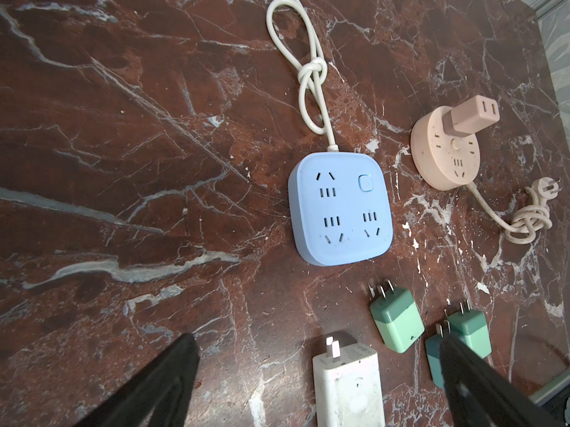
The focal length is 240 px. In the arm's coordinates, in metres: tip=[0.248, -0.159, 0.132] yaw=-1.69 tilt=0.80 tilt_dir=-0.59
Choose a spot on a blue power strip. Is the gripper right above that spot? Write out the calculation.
Blue power strip: pixel (340, 212)
Where the gripper would land: (256, 309)
Gap right in the picture ≈ 0.064 m
Gap up in the picture ≈ 0.077 m
Picture right, in the arm's axes = (cos(yaw), sin(yaw)) = (cos(-1.69), sin(-1.69)) = (-0.119, -0.993)
Picture up, in the arm's axes = (-sin(yaw), cos(yaw)) = (0.993, -0.119)
Move = gap right × picture right + gap up × picture up = 0.064 × (-0.119, -0.993) + 0.077 × (0.993, -0.119) = (0.069, -0.073) m
New position = tip + move = (0.248, -0.159) + (0.069, -0.073) = (0.317, -0.232) m
Length of the move = √(0.069² + (-0.073)²) = 0.100 m
Lined up (within 0.02 m)? 0.100 ≥ 0.02, so no
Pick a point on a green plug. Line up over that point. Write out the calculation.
Green plug: pixel (395, 312)
Where the gripper would land: (256, 309)
Gap right in the picture ≈ 0.127 m
Gap up in the picture ≈ -0.007 m
Picture right, in the arm's axes = (cos(yaw), sin(yaw)) = (cos(-1.69), sin(-1.69)) = (-0.119, -0.993)
Picture up, in the arm's axes = (-sin(yaw), cos(yaw)) = (0.993, -0.119)
Move = gap right × picture right + gap up × picture up = 0.127 × (-0.119, -0.993) + (-0.007) × (0.993, -0.119) = (-0.022, -0.125) m
New position = tip + move = (0.248, -0.159) + (-0.022, -0.125) = (0.226, -0.284) m
Length of the move = √((-0.022)² + (-0.125)²) = 0.127 m
Lined up to begin with (within 0.02 m)? 0.127 ≥ 0.02, so no
